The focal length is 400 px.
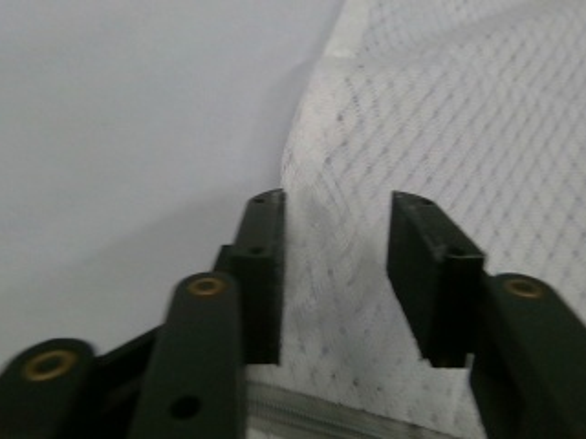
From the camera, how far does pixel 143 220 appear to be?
0.399 feet

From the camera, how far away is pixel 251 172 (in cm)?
13.6

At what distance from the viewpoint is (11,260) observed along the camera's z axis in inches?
4.31

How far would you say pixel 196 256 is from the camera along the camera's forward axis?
12.3 centimetres

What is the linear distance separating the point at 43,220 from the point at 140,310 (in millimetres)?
38

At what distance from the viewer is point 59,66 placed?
0.128m

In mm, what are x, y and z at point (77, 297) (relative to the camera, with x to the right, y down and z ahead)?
(-60, 22, 111)

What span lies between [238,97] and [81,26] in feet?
0.188

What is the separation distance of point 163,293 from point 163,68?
3.02 inches

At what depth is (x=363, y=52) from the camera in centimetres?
16.1

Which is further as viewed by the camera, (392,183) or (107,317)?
(392,183)

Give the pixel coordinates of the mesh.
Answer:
[504, 138]

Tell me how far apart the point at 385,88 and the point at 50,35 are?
12.0cm

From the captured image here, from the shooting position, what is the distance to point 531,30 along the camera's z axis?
18.8 cm

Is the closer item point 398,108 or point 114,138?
point 114,138

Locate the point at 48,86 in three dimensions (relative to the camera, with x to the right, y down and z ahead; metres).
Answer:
(-0.077, -0.042, 0.125)

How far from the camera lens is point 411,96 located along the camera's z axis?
6.30 inches

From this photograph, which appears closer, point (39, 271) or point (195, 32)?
point (39, 271)
